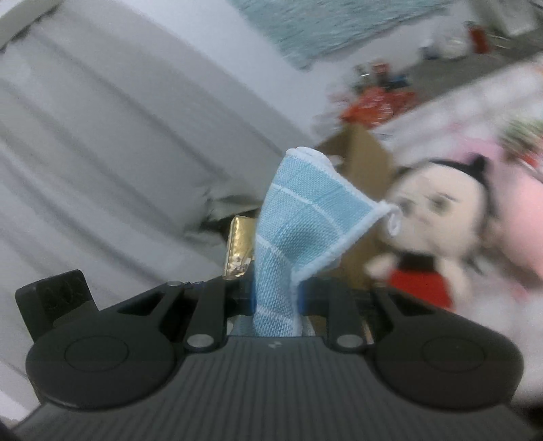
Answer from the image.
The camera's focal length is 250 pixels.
Query: the depth at the spot at pixel (399,296)? In metres, please. Reply in plain English.
Result: The depth at the spot at pixel (399,296) is 0.08 metres.
Query: What's the straight distance from the spot at pixel (393,150) over to the spot at pixel (203,18)? In metres, please. Reply in plain English.
Result: The straight-line distance between the spot at pixel (393,150) and the spot at pixel (203,18) is 1.68 metres.
Query: Which one is closer up, the spot at pixel (203,18) or the spot at pixel (393,150)? Reply in plain English.
Result: Of the spot at pixel (203,18) and the spot at pixel (393,150), the camera is closer to the spot at pixel (393,150).
